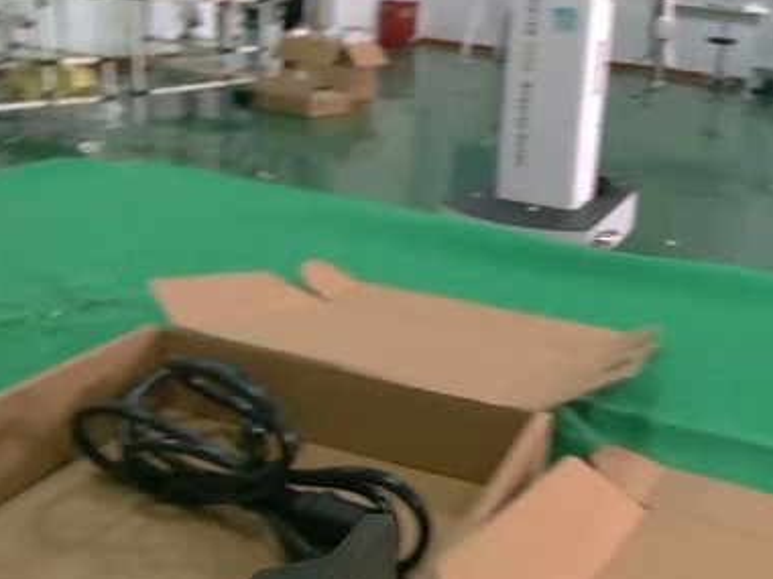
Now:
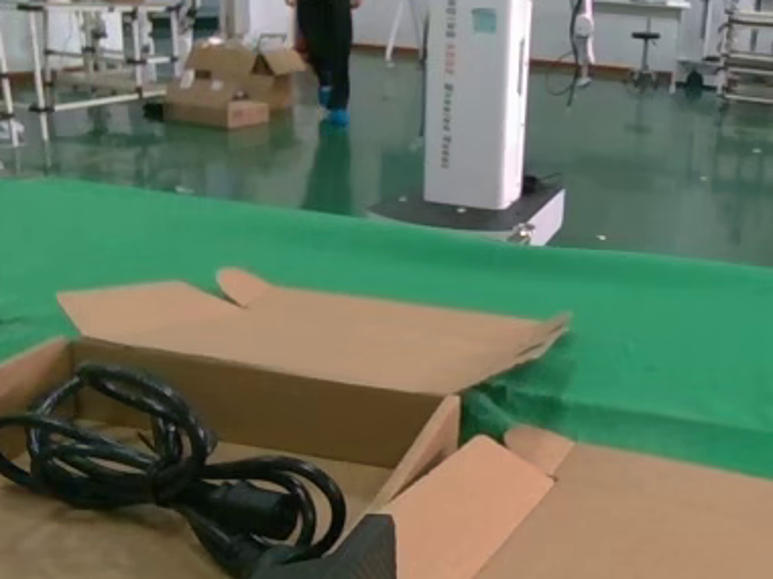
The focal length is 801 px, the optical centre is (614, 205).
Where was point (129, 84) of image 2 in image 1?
[219, 71]
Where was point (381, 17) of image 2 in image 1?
[460, 13]
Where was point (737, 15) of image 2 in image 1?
out of view
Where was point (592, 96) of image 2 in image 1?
[666, 99]
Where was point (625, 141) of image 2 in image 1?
[696, 146]
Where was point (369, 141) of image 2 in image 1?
[443, 135]
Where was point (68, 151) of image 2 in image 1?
[160, 134]
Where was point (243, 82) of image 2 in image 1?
[325, 73]
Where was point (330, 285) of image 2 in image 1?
[412, 283]
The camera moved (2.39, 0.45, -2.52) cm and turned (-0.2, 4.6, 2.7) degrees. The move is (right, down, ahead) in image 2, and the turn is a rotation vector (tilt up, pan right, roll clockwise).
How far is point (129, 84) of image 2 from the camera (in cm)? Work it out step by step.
In image 1: (219, 71)
Lens distortion: small
Without the rotation = (219, 71) rotated by (0.2, -4.6, -2.7) degrees = (129, 83)
Disparity in y = 83 − 84 = -1 px, too small to triangulate
Depth ≈ 491.9 cm
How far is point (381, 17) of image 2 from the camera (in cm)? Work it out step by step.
In image 1: (460, 13)
Lens distortion: small
Without the rotation = (460, 13) rotated by (0.2, -4.6, -2.7) degrees = (383, 15)
Disparity in x = 383 − 381 = 2 px, too small to triangulate
Depth ≈ 692.3 cm
